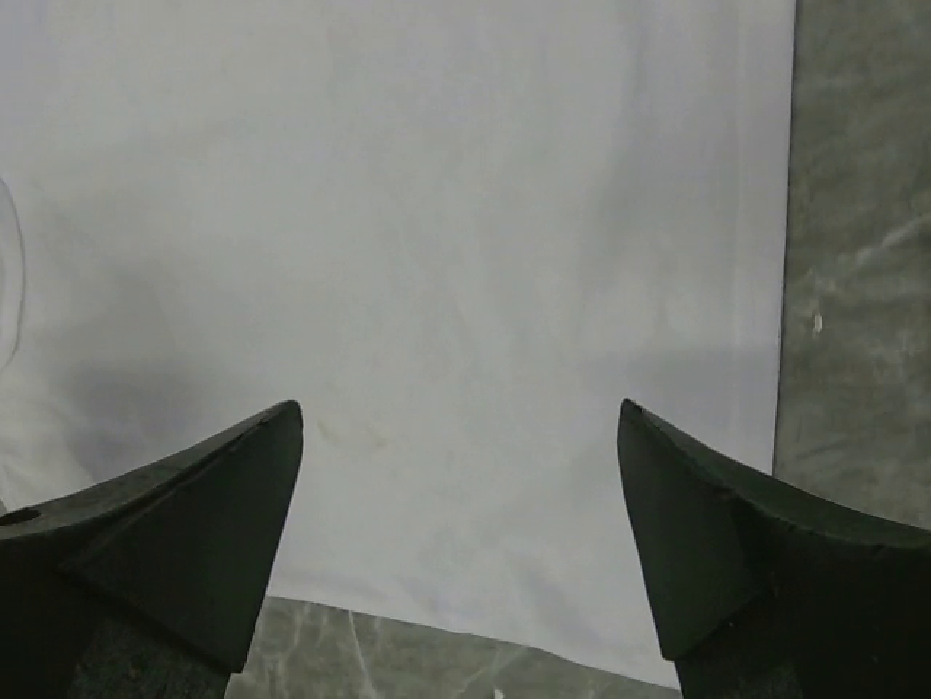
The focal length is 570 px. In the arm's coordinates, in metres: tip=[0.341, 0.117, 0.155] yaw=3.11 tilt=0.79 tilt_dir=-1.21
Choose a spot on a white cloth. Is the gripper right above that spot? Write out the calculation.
White cloth: pixel (454, 224)
Where the gripper would land: (573, 342)
Offset right in the picture ≈ -0.061 m
Offset up in the picture ≈ 0.057 m
Picture right, in the arm's axes = (cos(yaw), sin(yaw)) = (cos(3.11), sin(3.11)) = (-1.000, 0.032)
Picture up, in the arm's axes = (-sin(yaw), cos(yaw)) = (-0.032, -1.000)
Move = offset right · picture right + offset up · picture up = -0.061 · (-1.000, 0.032) + 0.057 · (-0.032, -1.000) = (0.059, -0.059) m
Target = tip + move = (0.341, 0.117) + (0.059, -0.059) = (0.400, 0.058) m
Length of the move = √(0.059² + (-0.059)²) = 0.083 m
Lined up (within 0.02 m)? 0.083 ≥ 0.02, so no
